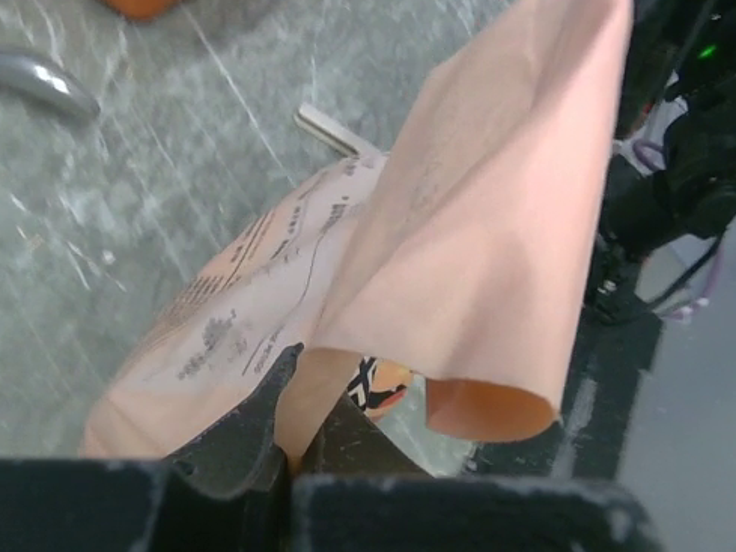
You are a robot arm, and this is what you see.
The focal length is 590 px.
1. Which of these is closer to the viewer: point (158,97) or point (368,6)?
point (158,97)
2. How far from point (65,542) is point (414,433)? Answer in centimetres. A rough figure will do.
36 cm
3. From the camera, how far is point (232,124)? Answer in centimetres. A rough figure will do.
41 cm
